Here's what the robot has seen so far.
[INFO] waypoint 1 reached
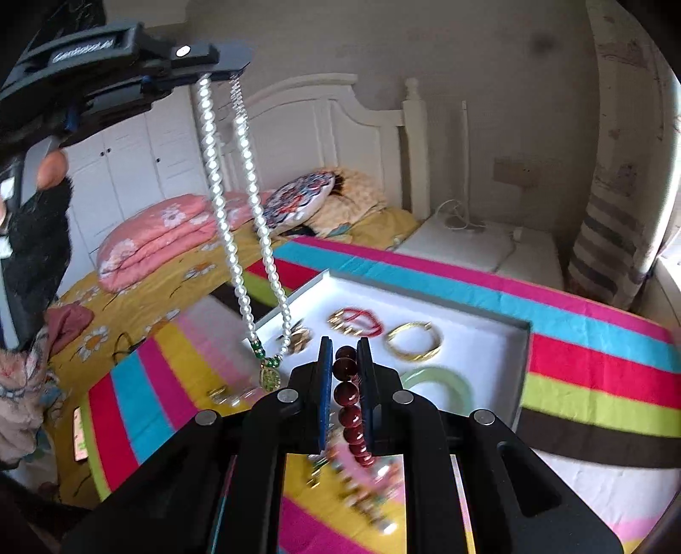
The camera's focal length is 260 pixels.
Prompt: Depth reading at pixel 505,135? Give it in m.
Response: 0.700 m

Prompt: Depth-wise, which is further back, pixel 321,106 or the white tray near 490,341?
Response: Pixel 321,106

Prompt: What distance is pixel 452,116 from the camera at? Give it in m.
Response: 0.780 m

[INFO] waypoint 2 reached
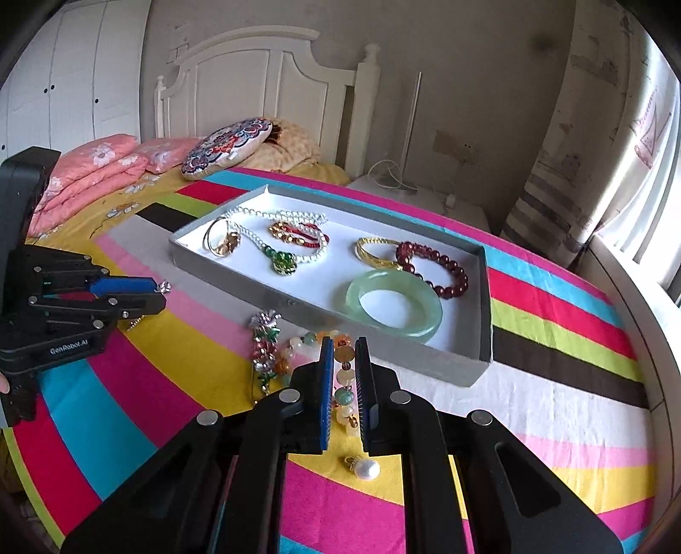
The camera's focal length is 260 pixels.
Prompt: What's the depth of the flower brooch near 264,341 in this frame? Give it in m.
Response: 0.172 m

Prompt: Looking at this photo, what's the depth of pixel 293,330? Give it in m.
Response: 0.194 m

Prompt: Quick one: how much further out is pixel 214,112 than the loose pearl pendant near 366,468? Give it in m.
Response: 0.987 m

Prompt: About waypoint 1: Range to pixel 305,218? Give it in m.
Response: 0.908 m

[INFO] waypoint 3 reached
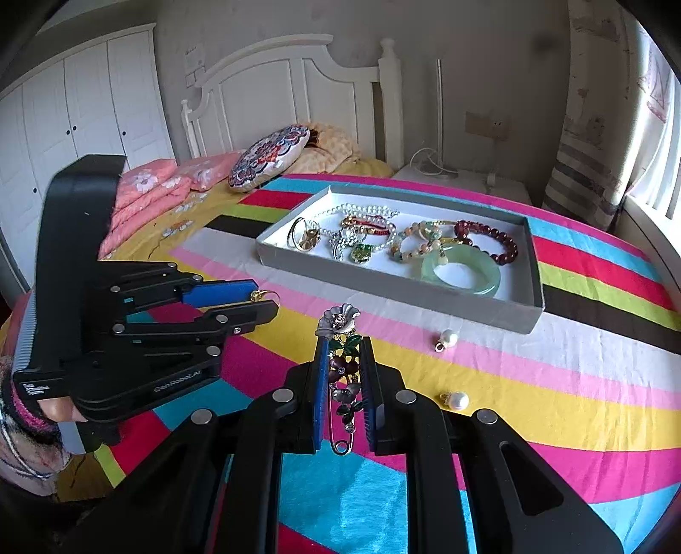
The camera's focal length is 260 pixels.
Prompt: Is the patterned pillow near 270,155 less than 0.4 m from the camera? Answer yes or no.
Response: No

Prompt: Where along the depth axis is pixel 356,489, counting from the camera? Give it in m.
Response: 0.120 m

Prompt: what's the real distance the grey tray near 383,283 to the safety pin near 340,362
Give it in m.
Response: 0.119 m

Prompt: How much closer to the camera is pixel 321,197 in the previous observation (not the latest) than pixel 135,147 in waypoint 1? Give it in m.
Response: 1.086 m

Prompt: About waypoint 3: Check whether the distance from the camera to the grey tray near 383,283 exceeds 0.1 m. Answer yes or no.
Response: Yes

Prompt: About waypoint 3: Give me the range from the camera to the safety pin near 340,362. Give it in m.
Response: 0.120 m

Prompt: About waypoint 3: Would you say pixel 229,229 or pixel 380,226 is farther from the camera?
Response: Pixel 229,229

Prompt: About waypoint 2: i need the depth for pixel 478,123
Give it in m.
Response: 0.760 m

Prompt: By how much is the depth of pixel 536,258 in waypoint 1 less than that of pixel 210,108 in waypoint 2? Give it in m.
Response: 0.455 m

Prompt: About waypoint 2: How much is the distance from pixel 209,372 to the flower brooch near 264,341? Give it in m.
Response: 0.046 m

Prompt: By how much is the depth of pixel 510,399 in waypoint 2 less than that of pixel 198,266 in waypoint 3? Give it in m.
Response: 0.159 m

